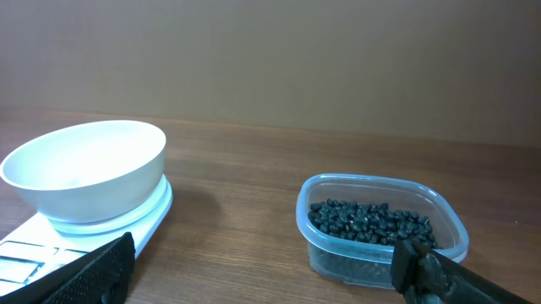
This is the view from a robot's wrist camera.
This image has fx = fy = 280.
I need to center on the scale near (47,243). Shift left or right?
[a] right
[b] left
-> b
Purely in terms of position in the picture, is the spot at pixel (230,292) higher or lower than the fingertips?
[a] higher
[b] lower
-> b
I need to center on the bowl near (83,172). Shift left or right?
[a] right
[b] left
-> b
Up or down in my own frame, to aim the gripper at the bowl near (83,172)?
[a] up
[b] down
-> b
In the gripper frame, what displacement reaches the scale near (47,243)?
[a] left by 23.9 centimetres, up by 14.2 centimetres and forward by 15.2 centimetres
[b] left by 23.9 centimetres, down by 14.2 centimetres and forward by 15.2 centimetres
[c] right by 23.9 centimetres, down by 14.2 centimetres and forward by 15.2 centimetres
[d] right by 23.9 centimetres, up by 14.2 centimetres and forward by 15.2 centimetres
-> b
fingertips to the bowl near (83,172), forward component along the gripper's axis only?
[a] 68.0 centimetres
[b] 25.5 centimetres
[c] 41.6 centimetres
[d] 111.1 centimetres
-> b
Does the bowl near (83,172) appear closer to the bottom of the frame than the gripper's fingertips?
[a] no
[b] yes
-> a
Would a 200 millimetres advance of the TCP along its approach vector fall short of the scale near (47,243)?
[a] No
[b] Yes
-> a
